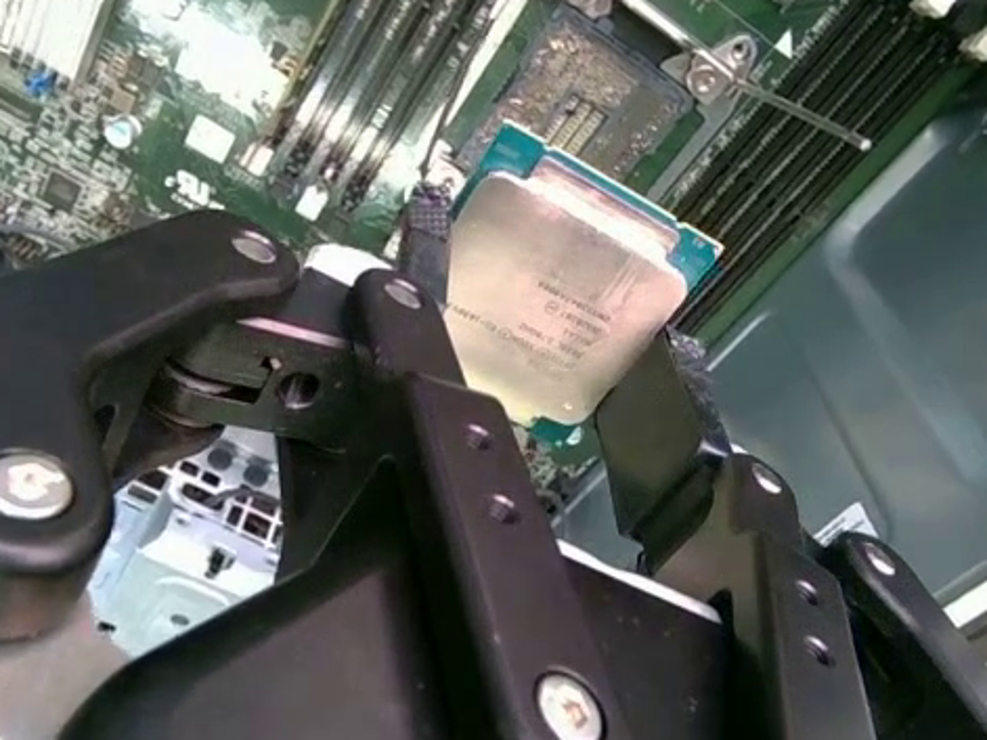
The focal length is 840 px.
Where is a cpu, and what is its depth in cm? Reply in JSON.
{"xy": [562, 281], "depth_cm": 14.3}
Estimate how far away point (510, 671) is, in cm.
6.1
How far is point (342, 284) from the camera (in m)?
0.117
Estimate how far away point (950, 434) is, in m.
0.196
